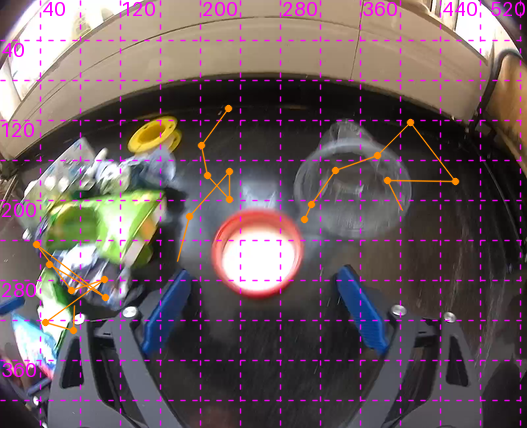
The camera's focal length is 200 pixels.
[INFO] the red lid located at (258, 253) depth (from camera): 4.8 inches.
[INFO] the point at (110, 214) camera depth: 3.9 inches.
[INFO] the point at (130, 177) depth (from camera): 5.3 inches.
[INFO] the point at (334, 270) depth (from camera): 4.9 inches.
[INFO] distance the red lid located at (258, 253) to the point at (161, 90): 9.3 inches.
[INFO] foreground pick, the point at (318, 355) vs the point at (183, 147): The point at (318, 355).
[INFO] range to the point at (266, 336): 4.1 inches.
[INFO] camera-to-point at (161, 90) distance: 7.8 inches.
